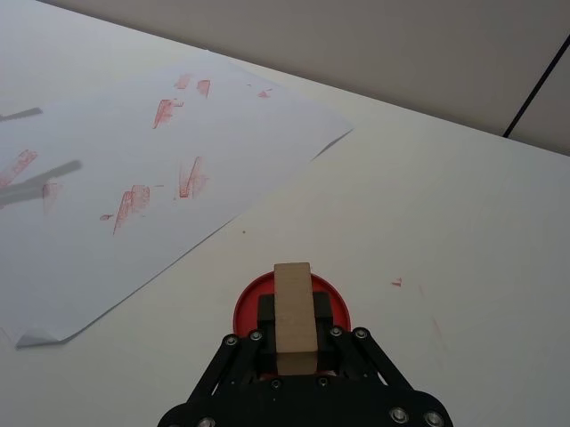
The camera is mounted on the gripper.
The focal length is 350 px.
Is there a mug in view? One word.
No

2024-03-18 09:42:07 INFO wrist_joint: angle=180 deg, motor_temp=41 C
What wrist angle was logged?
The logged wrist angle was 180 degrees.

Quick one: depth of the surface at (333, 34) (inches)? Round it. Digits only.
14

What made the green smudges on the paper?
The smudges are red, not green.

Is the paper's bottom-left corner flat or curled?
The paper's bottom-left corner is curled up.

